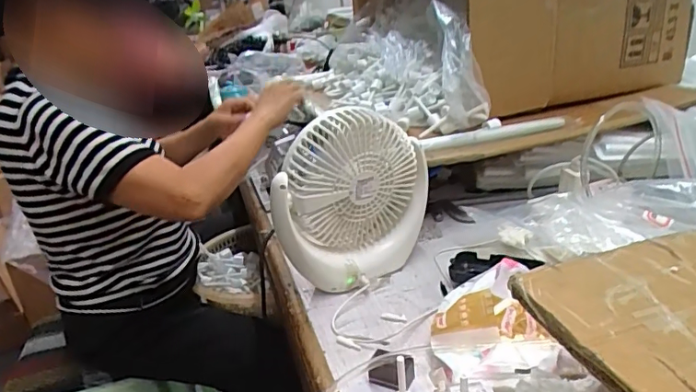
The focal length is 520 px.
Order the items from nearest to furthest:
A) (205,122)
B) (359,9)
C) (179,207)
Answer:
1. (179,207)
2. (205,122)
3. (359,9)

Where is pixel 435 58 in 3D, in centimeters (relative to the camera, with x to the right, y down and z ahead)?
(15.5, -24.3, 91.5)

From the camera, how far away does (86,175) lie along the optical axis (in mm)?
710

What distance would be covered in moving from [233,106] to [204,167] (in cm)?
27.8

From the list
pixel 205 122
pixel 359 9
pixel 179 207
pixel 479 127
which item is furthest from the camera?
pixel 359 9

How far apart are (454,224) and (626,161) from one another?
275 mm

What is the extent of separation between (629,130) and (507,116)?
17.9cm

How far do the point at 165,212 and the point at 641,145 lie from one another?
2.271 feet

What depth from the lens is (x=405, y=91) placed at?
2.931 feet

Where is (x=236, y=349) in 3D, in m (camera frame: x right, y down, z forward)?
(-0.207, 0.283, 0.959)

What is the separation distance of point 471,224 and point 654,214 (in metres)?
0.247

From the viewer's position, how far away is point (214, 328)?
37.68 inches

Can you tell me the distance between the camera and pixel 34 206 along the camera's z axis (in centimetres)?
79.2

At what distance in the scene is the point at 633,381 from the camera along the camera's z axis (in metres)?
0.284

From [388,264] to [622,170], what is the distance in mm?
406

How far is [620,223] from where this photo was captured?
588 millimetres

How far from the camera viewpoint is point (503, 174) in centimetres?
87.6

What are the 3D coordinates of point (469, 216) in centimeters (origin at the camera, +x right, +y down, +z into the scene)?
(18.3, 3.1, 77.8)

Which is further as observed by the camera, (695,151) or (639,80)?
(639,80)

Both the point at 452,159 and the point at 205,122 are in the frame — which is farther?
the point at 205,122

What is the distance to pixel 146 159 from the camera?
0.720 m

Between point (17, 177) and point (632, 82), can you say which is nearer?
point (17, 177)

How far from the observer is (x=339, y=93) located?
1054 mm
